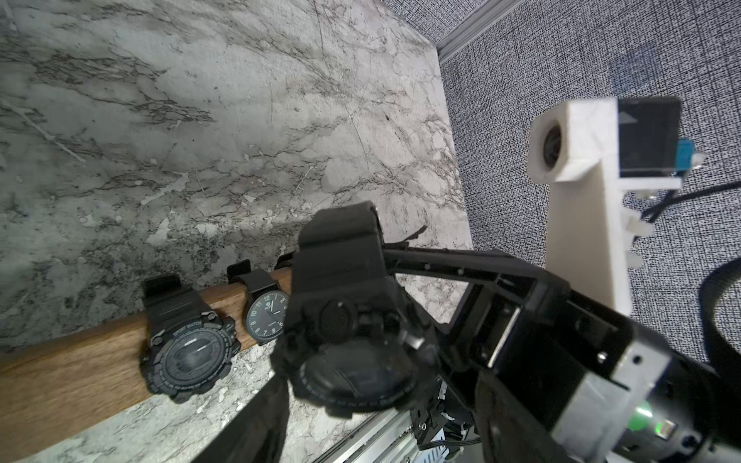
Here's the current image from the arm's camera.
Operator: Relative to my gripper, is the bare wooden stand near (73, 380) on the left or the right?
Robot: It's left for the bare wooden stand near (73, 380).
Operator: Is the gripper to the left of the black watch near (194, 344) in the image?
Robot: No.
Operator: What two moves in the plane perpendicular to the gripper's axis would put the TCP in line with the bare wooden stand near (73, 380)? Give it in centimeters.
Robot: It's 16.4 cm left and 3.9 cm down in the gripper's frame.
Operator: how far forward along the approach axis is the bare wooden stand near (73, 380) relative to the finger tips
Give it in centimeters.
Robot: 2.9 cm more.
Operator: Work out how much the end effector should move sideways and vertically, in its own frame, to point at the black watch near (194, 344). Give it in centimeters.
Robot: To line the gripper up with the black watch near (194, 344) in its own frame, it should move 11.8 cm left and 4.5 cm down.
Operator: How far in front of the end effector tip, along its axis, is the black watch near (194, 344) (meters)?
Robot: About 0.056 m, forward only.
